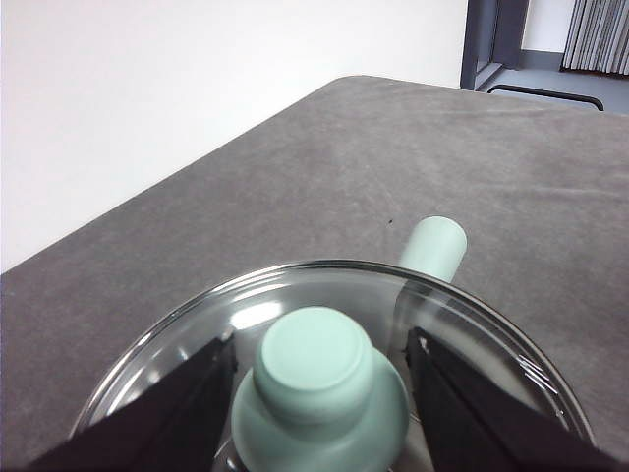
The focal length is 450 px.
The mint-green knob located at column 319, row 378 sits 1.6 cm from the gripper's fingertips.
